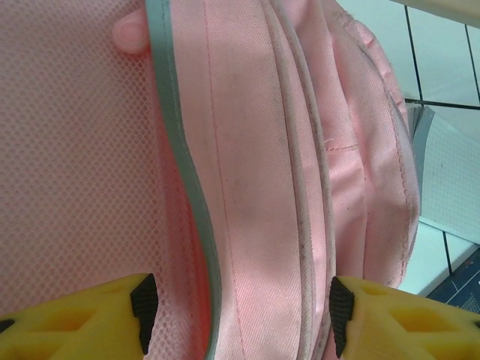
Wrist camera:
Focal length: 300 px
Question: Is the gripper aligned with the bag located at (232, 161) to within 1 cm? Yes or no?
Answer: No

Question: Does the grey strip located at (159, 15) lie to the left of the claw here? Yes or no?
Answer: Yes

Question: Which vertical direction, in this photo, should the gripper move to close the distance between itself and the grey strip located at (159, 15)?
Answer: Up

